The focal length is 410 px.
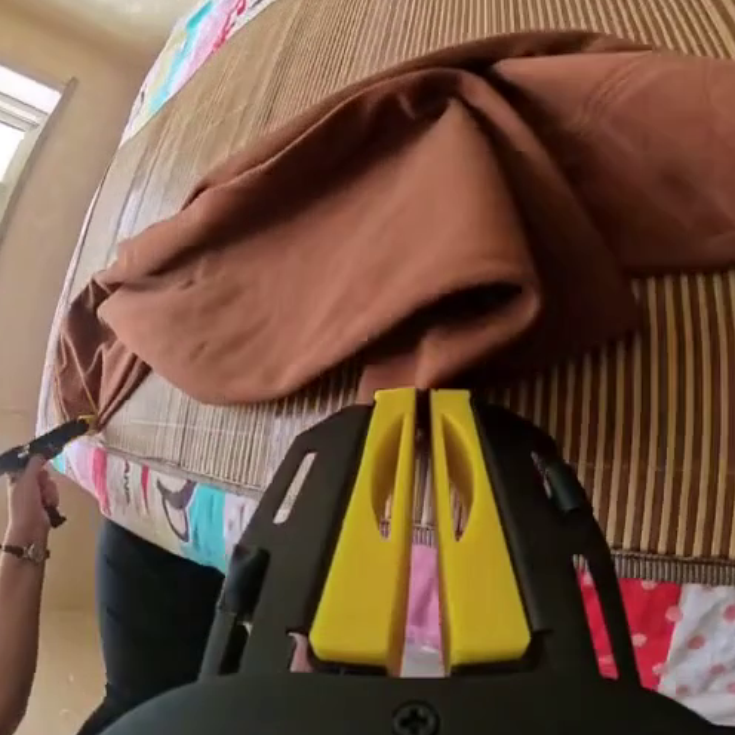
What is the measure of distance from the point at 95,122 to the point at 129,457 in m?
1.799

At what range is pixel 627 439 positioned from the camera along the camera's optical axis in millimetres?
160

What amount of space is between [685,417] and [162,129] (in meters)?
1.059

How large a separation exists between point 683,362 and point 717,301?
0.112 feet

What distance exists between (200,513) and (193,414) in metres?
0.097

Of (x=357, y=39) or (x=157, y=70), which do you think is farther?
(x=157, y=70)

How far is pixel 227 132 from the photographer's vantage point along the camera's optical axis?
0.540 m

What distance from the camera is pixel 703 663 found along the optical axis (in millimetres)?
114

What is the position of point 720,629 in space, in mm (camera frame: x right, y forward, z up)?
(152, 113, -112)

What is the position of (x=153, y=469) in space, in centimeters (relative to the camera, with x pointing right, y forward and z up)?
(-24.8, 43.5, -11.1)

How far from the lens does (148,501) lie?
1.433 feet

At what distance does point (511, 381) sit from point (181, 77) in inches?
45.92

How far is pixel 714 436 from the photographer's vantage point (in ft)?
0.443

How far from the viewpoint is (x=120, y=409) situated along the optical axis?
535mm

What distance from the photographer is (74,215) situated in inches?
57.61

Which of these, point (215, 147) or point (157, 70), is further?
point (157, 70)

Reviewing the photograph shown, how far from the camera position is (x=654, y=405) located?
0.509 ft

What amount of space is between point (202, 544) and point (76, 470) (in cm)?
52.0

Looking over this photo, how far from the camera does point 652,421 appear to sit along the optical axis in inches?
6.06

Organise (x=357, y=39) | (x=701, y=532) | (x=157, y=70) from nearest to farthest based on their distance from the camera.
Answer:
(x=701, y=532) < (x=357, y=39) < (x=157, y=70)

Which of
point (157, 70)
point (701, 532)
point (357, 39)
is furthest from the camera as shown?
point (157, 70)

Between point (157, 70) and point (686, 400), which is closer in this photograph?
point (686, 400)

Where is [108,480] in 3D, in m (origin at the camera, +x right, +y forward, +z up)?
(-0.382, 0.530, -0.155)
